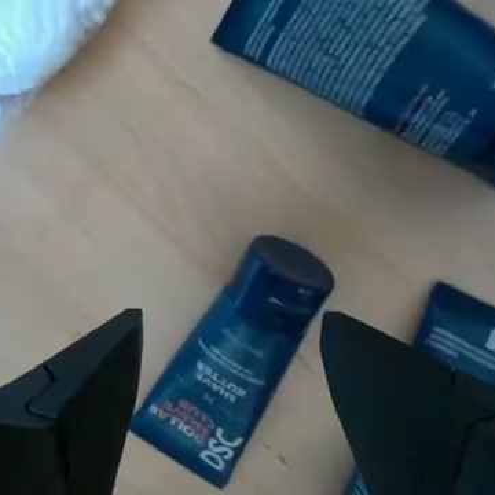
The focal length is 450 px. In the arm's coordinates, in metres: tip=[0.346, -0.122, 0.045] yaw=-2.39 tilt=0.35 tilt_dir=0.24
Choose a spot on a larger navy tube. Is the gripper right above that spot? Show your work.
Larger navy tube: at (411, 83)
Going straight down, the gripper lands at: (251, 299)
Offset right in the picture ≈ 0.040 m
Offset up in the picture ≈ 0.060 m
Picture right, in the arm's axes = (cos(yaw), sin(yaw)) = (cos(-2.39), sin(-2.39)) = (-0.731, -0.683)
Picture up, in the arm's axes = (-sin(yaw), cos(yaw)) = (0.683, -0.731)
Move = offset right · picture right + offset up · picture up = 0.040 · (-0.731, -0.683) + 0.060 · (0.683, -0.731) = (0.012, -0.071) m
New position = tip + move = (0.346, -0.122) + (0.012, -0.071) = (0.358, -0.193) m
Length of the move = √(0.012² + (-0.071)²) = 0.072 m
Lined up (within 0.02 m)? 0.072 ≥ 0.02, so no
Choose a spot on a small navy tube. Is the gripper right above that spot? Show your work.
Small navy tube: at (244, 354)
Going straight down, the gripper lands at: (251, 299)
Offset right in the picture ≈ -0.003 m
Offset up in the picture ≈ -0.019 m
Picture right, in the arm's axes = (cos(yaw), sin(yaw)) = (cos(-2.39), sin(-2.39)) = (-0.731, -0.683)
Picture up, in the arm's axes = (-sin(yaw), cos(yaw)) = (0.683, -0.731)
Move = offset right · picture right + offset up · picture up = -0.003 · (-0.731, -0.683) + (-0.019) · (0.683, -0.731) = (-0.011, 0.016) m
New position = tip + move = (0.346, -0.122) + (-0.011, 0.016) = (0.335, -0.106) m
Length of the move = √((-0.011)² + 0.016²) = 0.019 m
Lined up (within 0.02 m)? 0.019 < 0.02, so yes
